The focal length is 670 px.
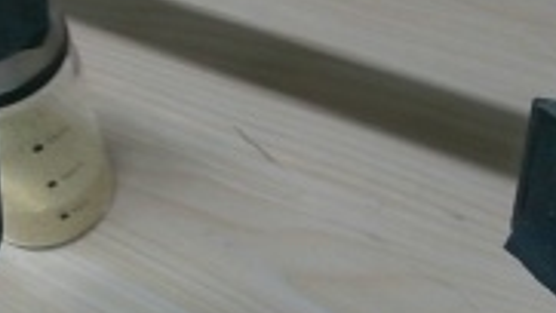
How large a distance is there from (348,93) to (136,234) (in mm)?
126

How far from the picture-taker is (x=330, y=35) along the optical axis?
363 millimetres

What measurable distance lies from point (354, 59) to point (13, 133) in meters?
0.19

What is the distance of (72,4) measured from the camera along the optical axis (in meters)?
0.38

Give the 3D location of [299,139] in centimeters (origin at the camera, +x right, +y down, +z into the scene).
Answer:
(0.9, -0.8, 31.5)

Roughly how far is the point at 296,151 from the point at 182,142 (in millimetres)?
53

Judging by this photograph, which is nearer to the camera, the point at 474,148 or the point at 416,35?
the point at 474,148

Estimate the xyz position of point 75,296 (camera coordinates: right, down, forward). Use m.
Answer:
(-0.080, 0.055, 0.263)

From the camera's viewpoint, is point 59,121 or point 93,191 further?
point 93,191

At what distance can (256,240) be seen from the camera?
0.921ft

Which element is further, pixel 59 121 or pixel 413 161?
pixel 413 161

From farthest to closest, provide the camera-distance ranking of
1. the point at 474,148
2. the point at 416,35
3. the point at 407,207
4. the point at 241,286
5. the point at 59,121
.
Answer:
the point at 416,35 > the point at 474,148 > the point at 407,207 > the point at 241,286 > the point at 59,121

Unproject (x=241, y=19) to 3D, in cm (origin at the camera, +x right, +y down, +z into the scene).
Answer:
(-2.1, -7.7, 37.1)

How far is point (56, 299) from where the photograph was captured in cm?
26.2

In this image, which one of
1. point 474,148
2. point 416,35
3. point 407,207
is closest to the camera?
point 407,207

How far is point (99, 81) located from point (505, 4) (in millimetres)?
225

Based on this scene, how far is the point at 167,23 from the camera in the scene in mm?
370

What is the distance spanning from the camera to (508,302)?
0.27 m

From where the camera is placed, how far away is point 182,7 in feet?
1.25

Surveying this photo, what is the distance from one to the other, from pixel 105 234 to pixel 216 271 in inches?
1.98

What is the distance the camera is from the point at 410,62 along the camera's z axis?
1.143 feet

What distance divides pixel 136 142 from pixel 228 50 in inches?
3.01

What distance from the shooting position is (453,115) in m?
0.33
